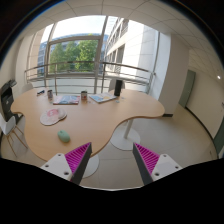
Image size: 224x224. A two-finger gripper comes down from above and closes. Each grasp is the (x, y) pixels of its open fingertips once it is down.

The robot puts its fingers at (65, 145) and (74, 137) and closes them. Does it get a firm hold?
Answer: No

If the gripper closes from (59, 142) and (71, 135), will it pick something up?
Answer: Yes

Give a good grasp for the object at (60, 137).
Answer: [[60, 141], [69, 134]]

